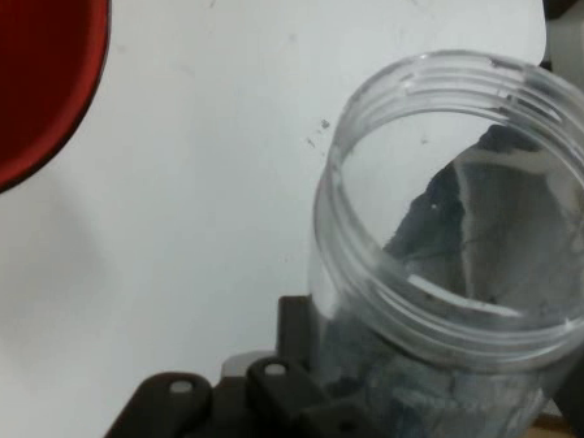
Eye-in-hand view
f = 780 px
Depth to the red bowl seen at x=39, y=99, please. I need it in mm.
~288 millimetres.
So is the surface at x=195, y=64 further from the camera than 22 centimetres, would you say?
Yes.
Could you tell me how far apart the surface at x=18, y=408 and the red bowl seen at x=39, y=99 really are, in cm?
~13.9 centimetres.
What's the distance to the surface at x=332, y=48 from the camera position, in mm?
~514 millimetres.
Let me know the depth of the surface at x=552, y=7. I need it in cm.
~127.9 centimetres.
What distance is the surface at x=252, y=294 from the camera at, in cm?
~46.1 centimetres.
